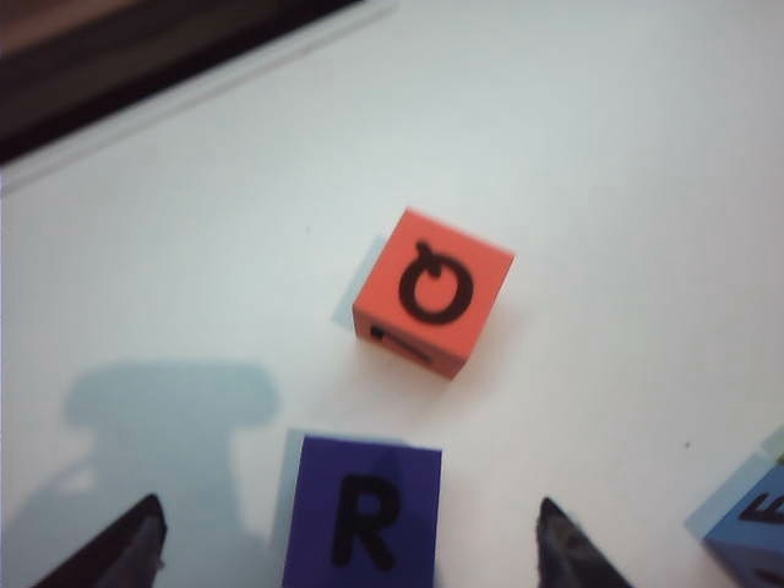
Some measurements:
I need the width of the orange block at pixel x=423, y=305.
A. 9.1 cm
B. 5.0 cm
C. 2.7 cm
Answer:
B
